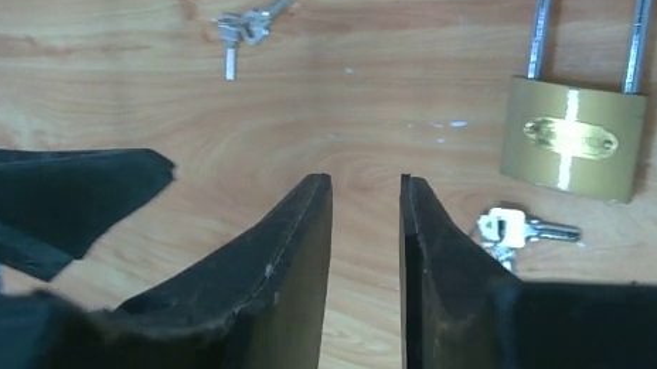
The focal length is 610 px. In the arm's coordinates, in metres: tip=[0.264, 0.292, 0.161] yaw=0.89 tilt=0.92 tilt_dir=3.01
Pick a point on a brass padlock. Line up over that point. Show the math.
Brass padlock: pixel (574, 127)
Where the gripper would land: (544, 124)
Error right in the picture ≈ 0.013 m
Error up in the picture ≈ 0.000 m
Picture right, in the arm's axes = (cos(yaw), sin(yaw)) = (cos(0.89), sin(0.89)) = (0.629, 0.777)
Picture up, in the arm's axes = (-sin(yaw), cos(yaw)) = (-0.777, 0.629)
Move = error right · picture right + error up · picture up = 0.013 · (0.629, 0.777) + 0.000 · (-0.777, 0.629) = (0.008, 0.010) m
New position = tip + move = (0.264, 0.292) + (0.008, 0.010) = (0.272, 0.302) m
Distance to move = √(0.008² + 0.010²) = 0.013 m
Already lined up (within 0.02 m)? 0.013 < 0.02, so yes
